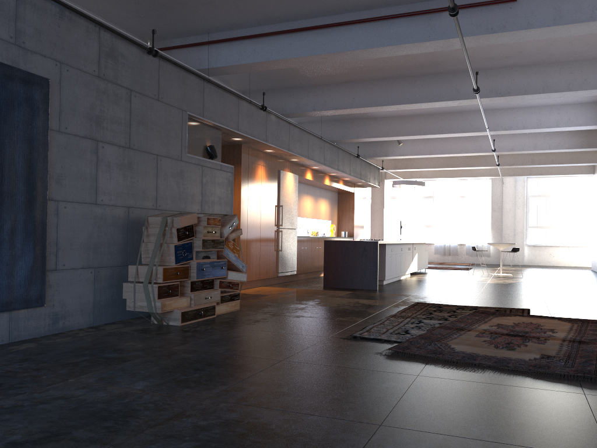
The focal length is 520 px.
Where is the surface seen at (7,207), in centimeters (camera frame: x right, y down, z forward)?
(-281, -25, 464)

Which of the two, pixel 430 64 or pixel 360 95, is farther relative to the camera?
pixel 360 95

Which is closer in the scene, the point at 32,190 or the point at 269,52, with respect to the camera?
the point at 32,190

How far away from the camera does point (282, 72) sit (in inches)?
366

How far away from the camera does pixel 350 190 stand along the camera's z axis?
15.8 metres

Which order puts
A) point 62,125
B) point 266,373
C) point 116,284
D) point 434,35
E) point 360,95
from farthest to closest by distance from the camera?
point 360,95
point 434,35
point 116,284
point 62,125
point 266,373

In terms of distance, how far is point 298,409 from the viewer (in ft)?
9.86

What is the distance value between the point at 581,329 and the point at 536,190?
17.7m

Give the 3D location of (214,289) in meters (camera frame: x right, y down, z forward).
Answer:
(-1.36, 0.69, 6.60)

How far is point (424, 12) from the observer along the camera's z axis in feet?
20.8

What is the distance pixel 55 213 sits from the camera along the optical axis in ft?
16.9

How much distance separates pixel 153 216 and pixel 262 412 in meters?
3.71

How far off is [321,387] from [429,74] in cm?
724

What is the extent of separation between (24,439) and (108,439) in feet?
1.32

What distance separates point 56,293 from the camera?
5180 millimetres

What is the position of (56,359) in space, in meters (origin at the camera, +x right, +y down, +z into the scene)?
(-2.10, 0.99, 4.11)

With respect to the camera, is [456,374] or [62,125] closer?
[456,374]

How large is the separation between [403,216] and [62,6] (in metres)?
19.8

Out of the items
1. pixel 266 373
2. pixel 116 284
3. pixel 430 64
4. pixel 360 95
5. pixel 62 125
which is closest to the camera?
pixel 266 373

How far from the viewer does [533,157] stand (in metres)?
16.7

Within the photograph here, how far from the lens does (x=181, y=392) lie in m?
3.29

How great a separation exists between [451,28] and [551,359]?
4.12 m

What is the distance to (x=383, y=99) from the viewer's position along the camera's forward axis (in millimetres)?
9583
